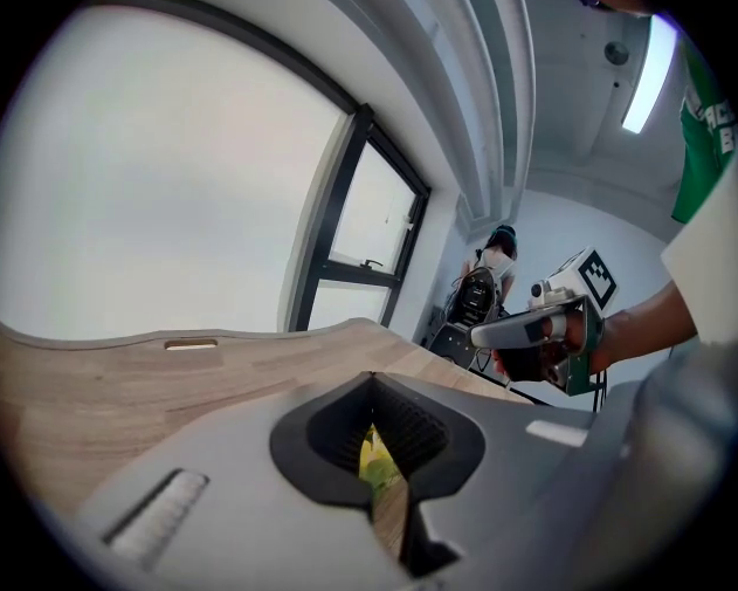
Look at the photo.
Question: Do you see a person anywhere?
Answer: Yep

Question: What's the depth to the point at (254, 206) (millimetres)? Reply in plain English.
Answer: The depth is 600mm.

